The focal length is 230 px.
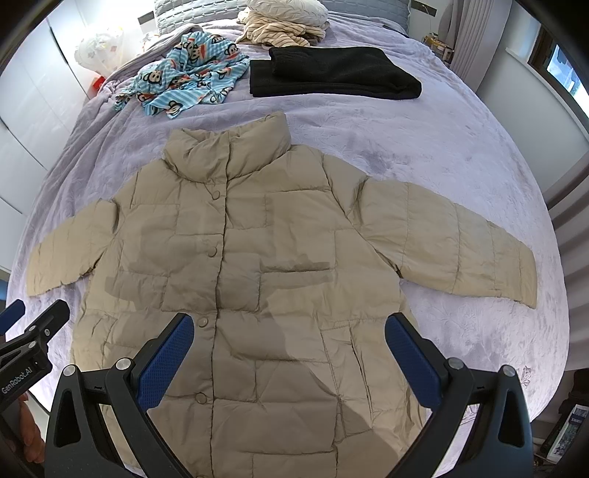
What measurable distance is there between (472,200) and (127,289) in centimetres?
65.3

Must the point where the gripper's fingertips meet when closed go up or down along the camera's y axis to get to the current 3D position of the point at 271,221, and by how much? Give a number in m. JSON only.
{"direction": "up", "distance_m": 0.080}

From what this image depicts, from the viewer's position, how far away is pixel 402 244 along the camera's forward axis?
296mm

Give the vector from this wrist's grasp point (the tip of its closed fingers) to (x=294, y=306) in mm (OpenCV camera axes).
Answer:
(8, 34, 156)

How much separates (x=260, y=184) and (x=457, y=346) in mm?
406

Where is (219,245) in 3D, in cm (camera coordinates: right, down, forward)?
(-10.2, -0.9, 32.9)

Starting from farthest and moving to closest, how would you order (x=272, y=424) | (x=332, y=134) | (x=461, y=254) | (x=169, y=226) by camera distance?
(x=332, y=134) → (x=169, y=226) → (x=461, y=254) → (x=272, y=424)

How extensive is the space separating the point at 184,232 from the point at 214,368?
212mm

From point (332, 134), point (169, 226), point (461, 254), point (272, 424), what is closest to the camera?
point (272, 424)

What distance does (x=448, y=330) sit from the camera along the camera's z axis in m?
0.26

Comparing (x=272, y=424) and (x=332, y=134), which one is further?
(x=332, y=134)

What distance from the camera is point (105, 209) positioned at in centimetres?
33.7

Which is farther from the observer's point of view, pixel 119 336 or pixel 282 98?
pixel 282 98

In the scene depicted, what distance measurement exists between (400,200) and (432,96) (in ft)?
1.72

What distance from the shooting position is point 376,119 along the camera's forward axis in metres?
0.43

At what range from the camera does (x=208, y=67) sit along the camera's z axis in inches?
20.96

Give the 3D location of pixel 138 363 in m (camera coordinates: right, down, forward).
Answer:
(-0.056, 0.042, 0.064)

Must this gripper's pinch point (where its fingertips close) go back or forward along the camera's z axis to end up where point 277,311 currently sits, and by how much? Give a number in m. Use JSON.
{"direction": "forward", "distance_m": 0.154}

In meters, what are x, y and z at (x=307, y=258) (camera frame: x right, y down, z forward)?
(0.027, 0.010, 0.306)

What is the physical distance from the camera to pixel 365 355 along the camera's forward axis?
0.25 metres

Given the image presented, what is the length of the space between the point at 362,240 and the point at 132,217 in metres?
0.39

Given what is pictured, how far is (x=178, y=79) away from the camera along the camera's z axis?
1.607 ft

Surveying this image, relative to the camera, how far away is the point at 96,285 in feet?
0.97

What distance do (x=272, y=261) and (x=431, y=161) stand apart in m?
0.39

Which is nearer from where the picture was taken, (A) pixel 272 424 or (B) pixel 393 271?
(A) pixel 272 424

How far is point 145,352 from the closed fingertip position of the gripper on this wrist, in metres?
0.08

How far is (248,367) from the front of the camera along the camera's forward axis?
0.815ft
